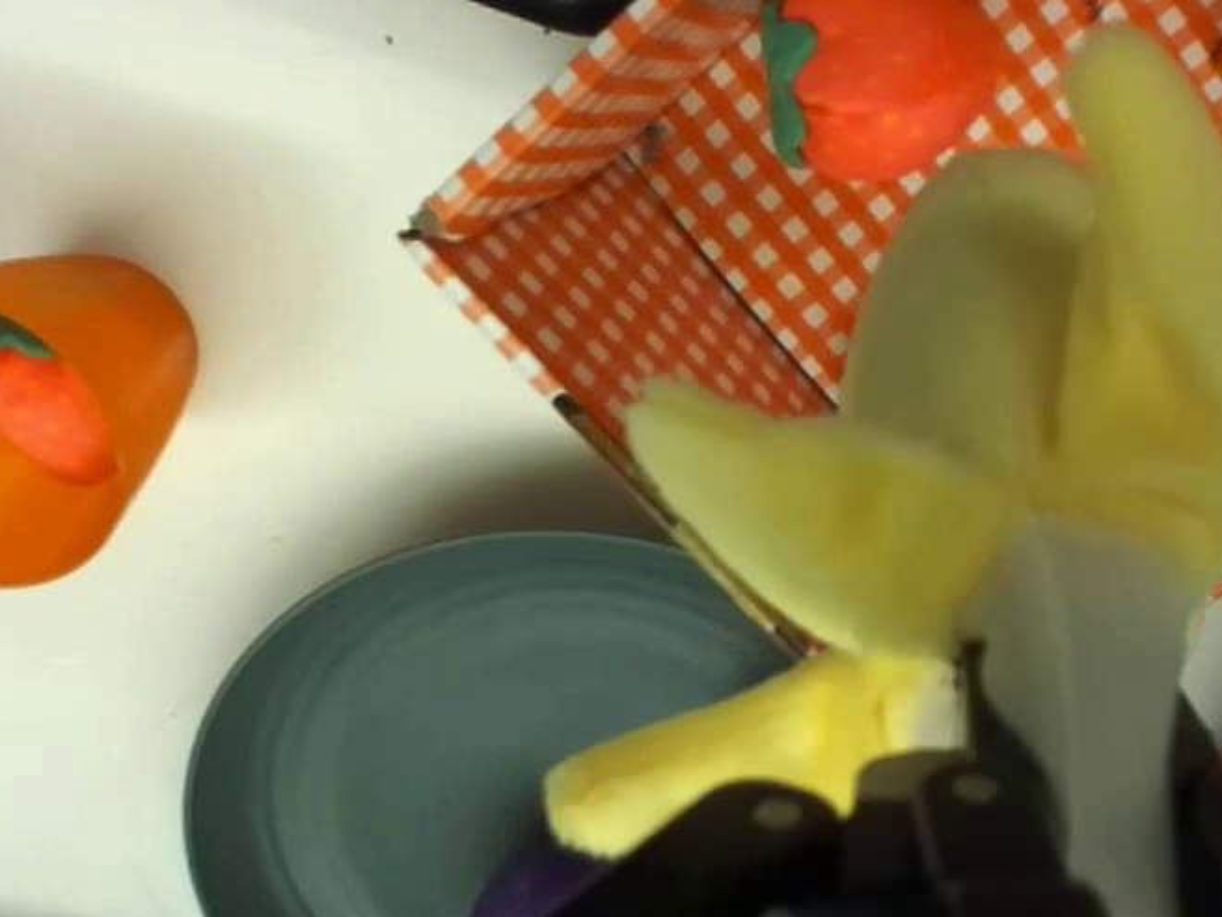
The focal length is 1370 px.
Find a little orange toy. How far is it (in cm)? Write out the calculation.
Position in the image: (883, 51)
Opposite edges: (768, 70), (999, 70)
Apparent size = 999 - 768 = 231 px
Real size ~ 5.3 cm
Distance from the camera = focal length * real size / apparent size = 1370 * 5.3 / 231 = 31.4 cm
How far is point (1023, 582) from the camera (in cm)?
15.1
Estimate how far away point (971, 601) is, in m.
0.16
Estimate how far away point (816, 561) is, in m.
0.17
